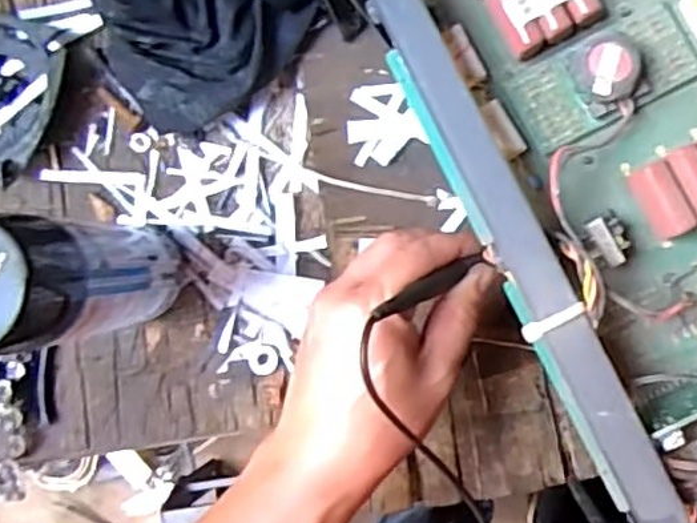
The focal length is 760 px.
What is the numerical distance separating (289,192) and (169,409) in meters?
0.156

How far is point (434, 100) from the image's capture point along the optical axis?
24.1cm

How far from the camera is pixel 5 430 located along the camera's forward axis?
500 mm

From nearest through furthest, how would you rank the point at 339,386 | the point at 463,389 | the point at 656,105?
the point at 656,105, the point at 339,386, the point at 463,389

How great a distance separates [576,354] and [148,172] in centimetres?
34.0

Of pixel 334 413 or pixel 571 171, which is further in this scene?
pixel 334 413

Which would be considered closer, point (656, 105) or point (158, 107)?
point (656, 105)

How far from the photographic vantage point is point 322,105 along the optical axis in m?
0.476

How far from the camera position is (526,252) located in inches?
9.42

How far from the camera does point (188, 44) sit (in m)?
0.460

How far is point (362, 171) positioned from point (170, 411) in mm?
195

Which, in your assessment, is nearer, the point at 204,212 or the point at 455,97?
the point at 455,97

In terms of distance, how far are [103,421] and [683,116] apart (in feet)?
1.303

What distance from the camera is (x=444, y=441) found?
0.456 meters

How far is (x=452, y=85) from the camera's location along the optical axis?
9.38 inches

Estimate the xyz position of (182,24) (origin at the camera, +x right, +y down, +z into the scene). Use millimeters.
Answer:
(-98, -142, 452)

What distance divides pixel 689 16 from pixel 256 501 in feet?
0.858

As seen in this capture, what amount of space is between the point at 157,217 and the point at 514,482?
273mm

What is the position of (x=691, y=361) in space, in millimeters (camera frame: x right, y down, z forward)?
(124, 36, 266)

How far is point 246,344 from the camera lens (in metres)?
0.496

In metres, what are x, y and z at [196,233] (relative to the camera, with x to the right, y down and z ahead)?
(-0.096, -0.019, 0.497)

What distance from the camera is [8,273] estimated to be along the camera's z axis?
0.308 meters

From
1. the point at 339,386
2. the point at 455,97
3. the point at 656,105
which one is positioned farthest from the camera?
the point at 339,386
